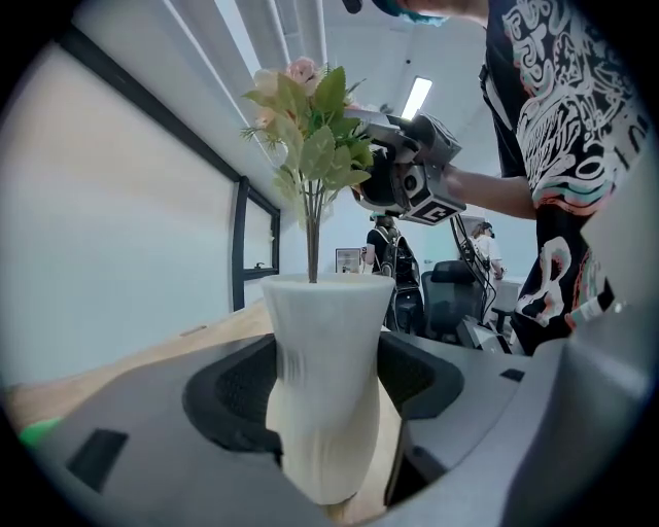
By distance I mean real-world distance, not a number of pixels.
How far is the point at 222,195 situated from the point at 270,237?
968mm

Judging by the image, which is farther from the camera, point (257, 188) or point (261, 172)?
point (257, 188)

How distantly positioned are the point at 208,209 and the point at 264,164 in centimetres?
56.4

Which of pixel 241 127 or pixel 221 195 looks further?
pixel 221 195

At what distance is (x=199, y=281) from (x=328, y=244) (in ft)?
8.490

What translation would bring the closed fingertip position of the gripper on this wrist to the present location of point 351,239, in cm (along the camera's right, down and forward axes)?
(48.1, -50.4, 313.4)

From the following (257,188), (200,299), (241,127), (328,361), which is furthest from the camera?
(257,188)

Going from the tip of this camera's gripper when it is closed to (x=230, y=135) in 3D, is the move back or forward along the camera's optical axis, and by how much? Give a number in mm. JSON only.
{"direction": "forward", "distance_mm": 617}

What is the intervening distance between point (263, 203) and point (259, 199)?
0.084m

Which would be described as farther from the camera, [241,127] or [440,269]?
[440,269]

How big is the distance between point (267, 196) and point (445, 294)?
202.3 cm

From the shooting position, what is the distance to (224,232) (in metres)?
1.151

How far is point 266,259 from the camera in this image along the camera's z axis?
190.4 centimetres

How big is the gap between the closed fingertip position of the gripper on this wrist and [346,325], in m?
0.055

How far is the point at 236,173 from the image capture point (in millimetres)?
1149

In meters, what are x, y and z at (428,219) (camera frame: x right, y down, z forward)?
(0.132, -0.054, 0.181)

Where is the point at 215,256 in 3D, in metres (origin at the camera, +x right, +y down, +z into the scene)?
(-0.869, -0.029, 1.045)

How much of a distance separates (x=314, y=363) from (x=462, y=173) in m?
0.265

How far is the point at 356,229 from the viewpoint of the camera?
325.1 cm

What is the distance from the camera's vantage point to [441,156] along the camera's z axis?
0.439ft

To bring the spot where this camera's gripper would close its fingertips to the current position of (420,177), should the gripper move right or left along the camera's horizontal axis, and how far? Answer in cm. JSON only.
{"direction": "right", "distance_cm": 8.9}

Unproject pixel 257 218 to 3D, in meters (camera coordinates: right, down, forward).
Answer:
(-0.810, -0.481, 1.663)

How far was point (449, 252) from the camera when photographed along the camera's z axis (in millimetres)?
3022

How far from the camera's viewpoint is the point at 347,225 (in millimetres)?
3264

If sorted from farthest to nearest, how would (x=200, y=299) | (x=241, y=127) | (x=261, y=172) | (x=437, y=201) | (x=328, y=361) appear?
(x=261, y=172) > (x=200, y=299) > (x=241, y=127) > (x=437, y=201) > (x=328, y=361)

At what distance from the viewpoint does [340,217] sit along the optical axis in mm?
3281

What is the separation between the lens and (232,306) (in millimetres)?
1223
